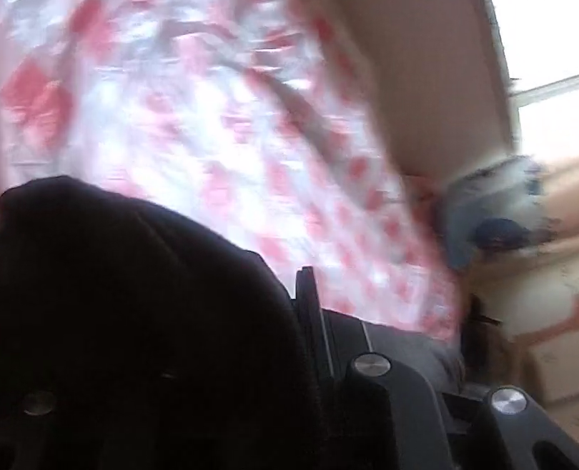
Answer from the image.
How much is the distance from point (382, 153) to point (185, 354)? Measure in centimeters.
91.0 cm
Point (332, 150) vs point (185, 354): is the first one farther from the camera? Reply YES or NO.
YES
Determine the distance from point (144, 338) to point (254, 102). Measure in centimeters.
51.8 cm
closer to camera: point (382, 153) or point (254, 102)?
point (254, 102)
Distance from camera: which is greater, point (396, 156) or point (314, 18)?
point (396, 156)
